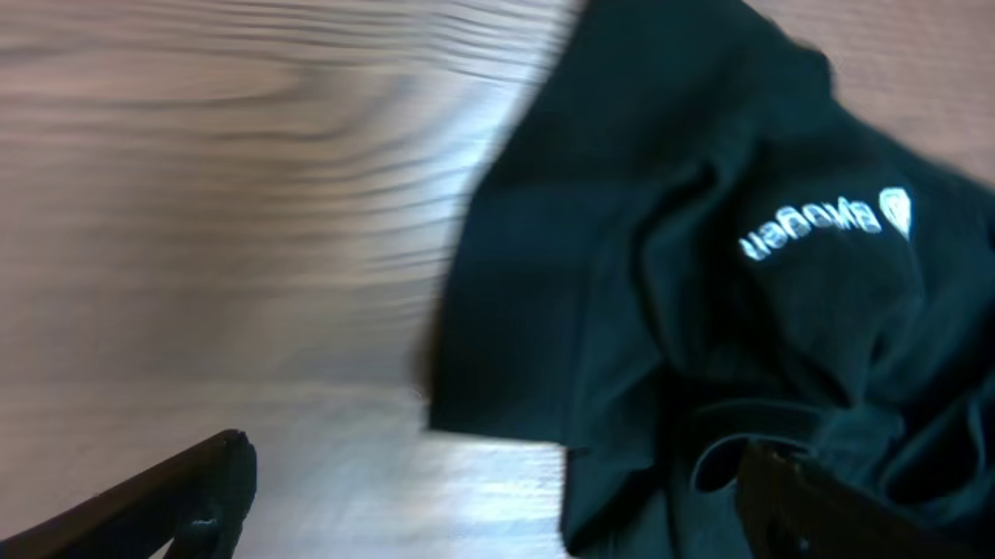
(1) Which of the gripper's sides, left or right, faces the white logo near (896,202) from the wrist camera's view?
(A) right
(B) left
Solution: (A) right
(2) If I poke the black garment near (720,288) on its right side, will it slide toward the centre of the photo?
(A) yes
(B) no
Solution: (A) yes
